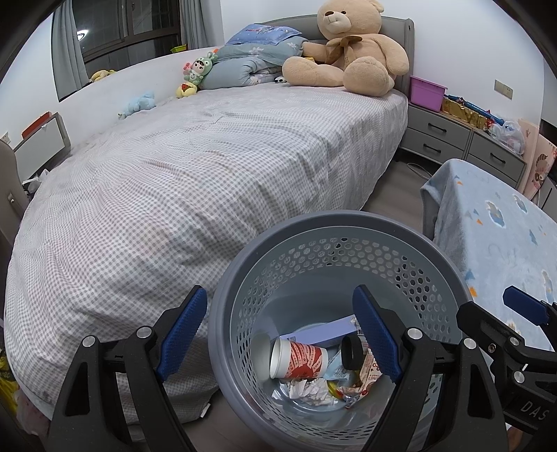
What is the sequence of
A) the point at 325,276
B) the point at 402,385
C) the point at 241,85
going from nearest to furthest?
the point at 402,385, the point at 325,276, the point at 241,85

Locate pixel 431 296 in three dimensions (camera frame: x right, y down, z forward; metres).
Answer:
(0.187, 0.072, 0.208)

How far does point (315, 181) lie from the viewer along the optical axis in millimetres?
365

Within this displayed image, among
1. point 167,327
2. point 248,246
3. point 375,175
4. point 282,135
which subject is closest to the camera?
point 167,327

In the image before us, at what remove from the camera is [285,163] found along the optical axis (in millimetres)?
308

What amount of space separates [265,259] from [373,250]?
0.473 ft

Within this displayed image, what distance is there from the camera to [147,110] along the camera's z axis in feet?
3.227

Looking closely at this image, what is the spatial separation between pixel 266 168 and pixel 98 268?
0.810 feet

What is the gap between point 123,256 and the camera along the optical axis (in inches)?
6.84

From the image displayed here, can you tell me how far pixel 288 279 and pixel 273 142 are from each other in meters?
0.211

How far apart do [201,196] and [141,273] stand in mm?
112

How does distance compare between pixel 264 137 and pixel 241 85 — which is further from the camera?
pixel 241 85

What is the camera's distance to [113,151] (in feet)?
1.349

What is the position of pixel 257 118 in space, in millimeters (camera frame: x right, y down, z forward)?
(-47, -247, 393)

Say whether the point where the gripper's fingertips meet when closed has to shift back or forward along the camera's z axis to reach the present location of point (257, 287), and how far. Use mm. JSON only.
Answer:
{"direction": "forward", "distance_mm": 108}

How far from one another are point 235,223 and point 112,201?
176 mm

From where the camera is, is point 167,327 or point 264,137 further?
point 264,137

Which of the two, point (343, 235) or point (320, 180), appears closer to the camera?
point (343, 235)

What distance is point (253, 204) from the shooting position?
0.276m

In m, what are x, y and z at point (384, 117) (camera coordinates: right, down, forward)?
(0.383, -0.441, 0.629)

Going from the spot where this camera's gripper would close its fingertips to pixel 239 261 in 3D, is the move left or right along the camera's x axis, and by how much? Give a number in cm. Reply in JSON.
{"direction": "left", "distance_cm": 3.8}

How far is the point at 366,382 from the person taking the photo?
0.254 m

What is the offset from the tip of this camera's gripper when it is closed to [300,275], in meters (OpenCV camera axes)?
(0.030, 0.019, 0.166)

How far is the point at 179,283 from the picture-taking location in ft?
0.695

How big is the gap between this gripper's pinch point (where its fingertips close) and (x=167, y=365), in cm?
8.2

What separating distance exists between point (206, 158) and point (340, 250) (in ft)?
0.750

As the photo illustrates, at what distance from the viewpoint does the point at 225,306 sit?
0.169 meters
